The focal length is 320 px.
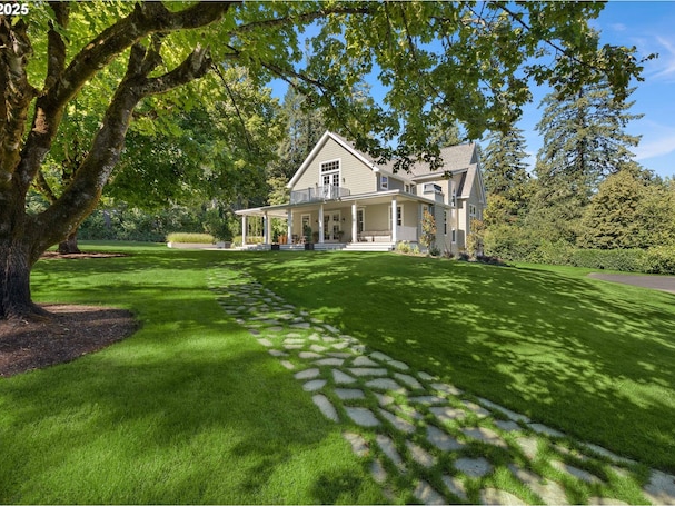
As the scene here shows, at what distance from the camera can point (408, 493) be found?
2.07m

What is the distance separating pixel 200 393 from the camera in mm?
3003

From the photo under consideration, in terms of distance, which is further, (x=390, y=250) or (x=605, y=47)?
(x=390, y=250)

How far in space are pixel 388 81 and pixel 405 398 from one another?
587 cm

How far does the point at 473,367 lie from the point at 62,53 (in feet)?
24.6

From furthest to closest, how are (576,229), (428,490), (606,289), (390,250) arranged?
(576,229)
(390,250)
(606,289)
(428,490)

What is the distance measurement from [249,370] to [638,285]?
59.4 ft

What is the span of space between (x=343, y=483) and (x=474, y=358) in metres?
3.07

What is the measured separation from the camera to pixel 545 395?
3.64 m

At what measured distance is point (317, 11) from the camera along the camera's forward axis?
5.95 m

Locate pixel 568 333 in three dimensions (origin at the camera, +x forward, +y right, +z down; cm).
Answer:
(599, 430, 149)

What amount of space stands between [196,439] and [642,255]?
2763cm

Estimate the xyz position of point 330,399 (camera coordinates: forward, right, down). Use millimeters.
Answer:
(3152, -70, 1453)

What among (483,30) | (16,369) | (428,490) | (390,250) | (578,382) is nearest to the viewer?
(428,490)

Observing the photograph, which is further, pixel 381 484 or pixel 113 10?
pixel 113 10

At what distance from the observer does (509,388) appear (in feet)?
12.2

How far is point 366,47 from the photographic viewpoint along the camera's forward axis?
6.78 meters

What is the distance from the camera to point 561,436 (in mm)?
2893

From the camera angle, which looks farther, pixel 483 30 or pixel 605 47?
pixel 483 30

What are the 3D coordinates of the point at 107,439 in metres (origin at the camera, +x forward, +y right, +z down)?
(2.28, -1.67, 1.35)

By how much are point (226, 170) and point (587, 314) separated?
10.7m

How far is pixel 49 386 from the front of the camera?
9.57 feet

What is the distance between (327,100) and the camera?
690cm
